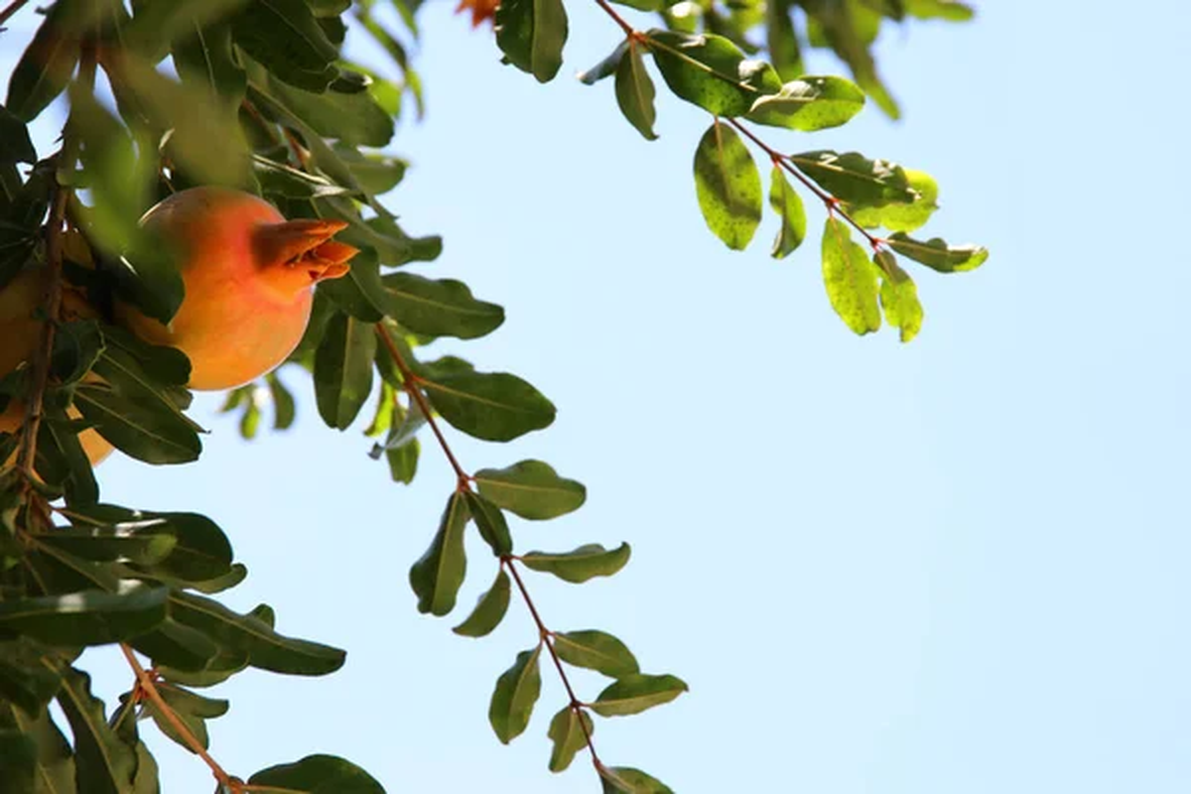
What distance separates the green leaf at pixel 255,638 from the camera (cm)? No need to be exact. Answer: 83
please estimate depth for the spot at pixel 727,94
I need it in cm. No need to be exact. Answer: 100
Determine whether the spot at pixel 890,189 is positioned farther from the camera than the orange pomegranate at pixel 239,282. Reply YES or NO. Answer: YES
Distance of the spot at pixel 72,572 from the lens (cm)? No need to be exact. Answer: 78
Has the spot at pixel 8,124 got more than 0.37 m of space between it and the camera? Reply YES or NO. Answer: YES
